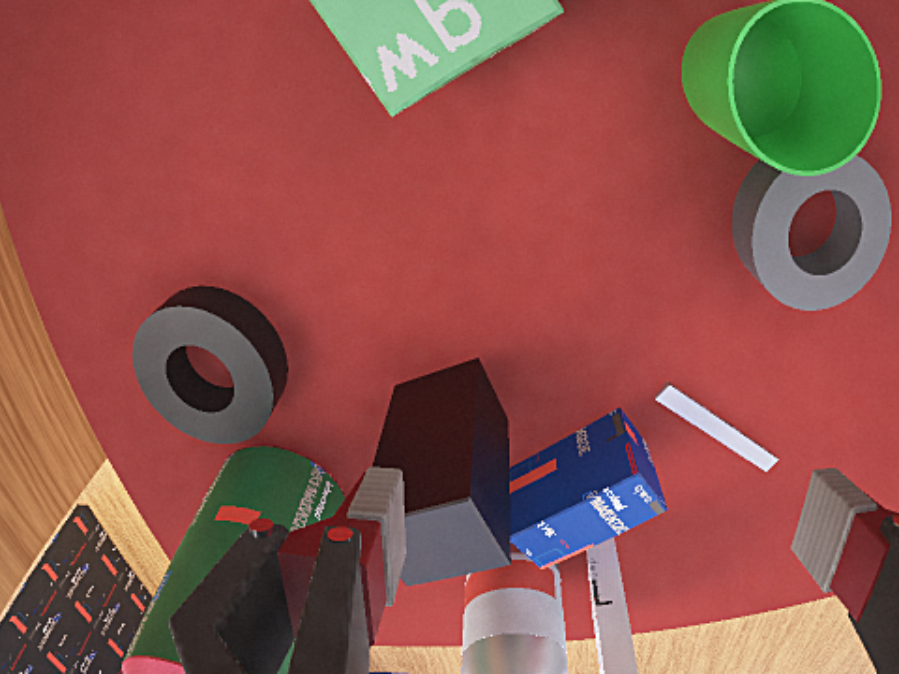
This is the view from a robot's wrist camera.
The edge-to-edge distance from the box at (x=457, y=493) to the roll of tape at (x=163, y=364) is 5 centimetres.
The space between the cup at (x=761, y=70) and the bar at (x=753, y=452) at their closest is 10 centimetres.
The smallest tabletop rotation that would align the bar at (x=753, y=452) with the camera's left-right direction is 32 degrees.
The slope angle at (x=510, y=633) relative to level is 89 degrees.
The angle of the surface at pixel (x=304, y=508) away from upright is 0 degrees.
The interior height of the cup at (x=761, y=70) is 4 centimetres.
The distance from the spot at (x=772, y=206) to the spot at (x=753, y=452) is 12 centimetres.
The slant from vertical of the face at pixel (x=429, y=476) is 0 degrees.
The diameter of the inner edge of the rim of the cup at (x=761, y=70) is 5 centimetres.
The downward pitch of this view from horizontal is 61 degrees.
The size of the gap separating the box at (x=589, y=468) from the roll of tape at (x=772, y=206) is 8 centimetres.
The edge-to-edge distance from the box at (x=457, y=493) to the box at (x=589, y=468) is 2 centimetres.
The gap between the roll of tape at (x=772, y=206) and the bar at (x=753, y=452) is 6 centimetres.
